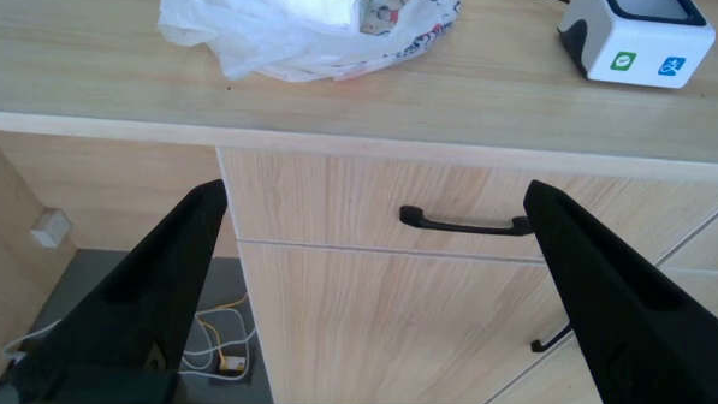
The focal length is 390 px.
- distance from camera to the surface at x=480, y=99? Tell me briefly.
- 345 mm, roughly.
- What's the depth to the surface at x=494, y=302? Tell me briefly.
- 486 mm from the camera.
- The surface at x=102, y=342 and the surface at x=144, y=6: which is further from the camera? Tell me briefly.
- the surface at x=144, y=6
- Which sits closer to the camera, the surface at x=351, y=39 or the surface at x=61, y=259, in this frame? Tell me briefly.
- The surface at x=351, y=39 is closest.
